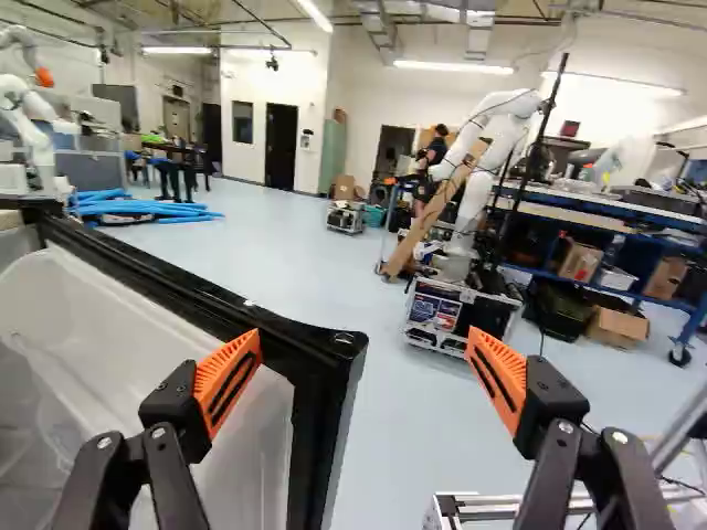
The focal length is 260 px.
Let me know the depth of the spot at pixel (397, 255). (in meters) 2.402
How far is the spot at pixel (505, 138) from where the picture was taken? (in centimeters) 134.7
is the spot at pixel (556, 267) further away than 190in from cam no
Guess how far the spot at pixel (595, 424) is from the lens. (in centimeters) 123.4
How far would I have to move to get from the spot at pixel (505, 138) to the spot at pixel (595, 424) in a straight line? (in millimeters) 1477
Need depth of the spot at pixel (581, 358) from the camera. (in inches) 69.0
